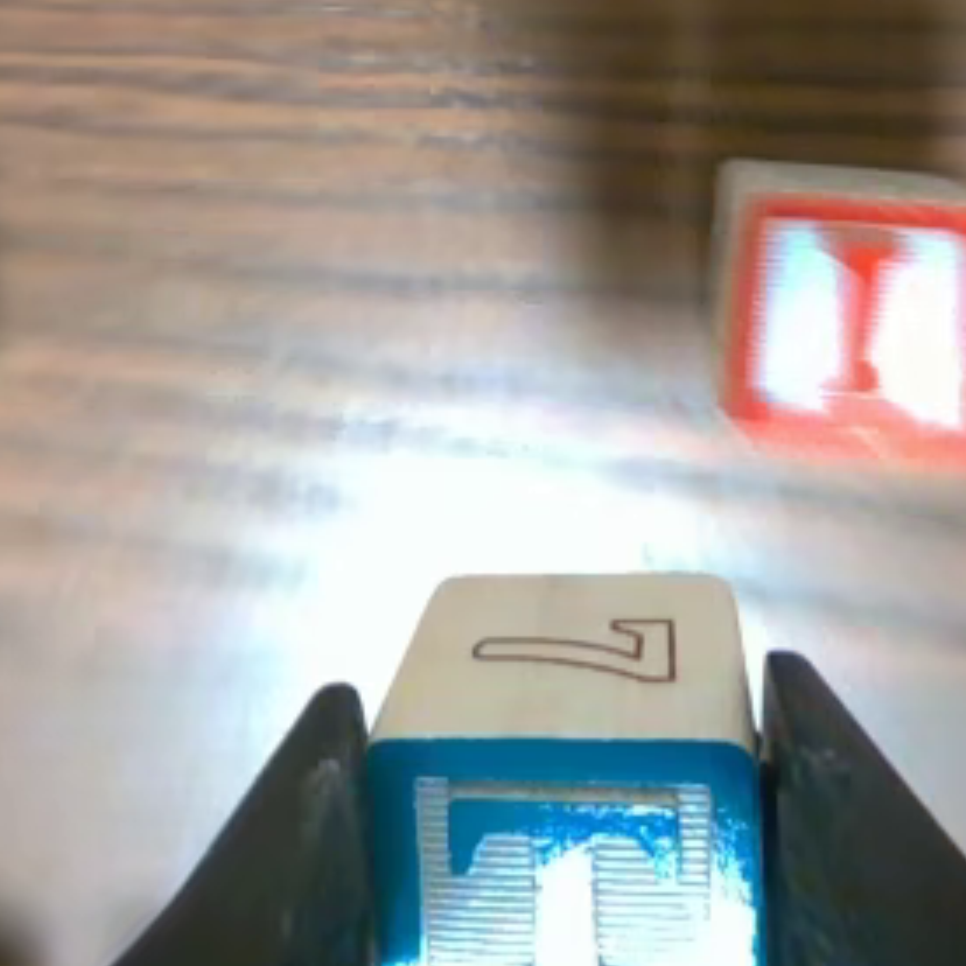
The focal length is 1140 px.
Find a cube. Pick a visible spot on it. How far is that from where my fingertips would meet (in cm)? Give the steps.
Where the fingertips would meet: at (529, 772), depth ≈ 9.5 cm
Cube: at (561, 764), depth ≈ 7.9 cm
Forward = object depth - fingertip depth = 7.9 - 9.5 = -1.6 cm
Right of the fingertips ≈ 0.2 cm
Down from the fingertips ≈ -0.6 cm
Straight-line distance = sqrt(forward^2 + right^2 + down^2) = sqrt((-1.6)^2 + 0.2^2 + (-0.6)^2) = 1.7 cm
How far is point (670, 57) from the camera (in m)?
0.151
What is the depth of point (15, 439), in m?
0.175
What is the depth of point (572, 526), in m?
0.171
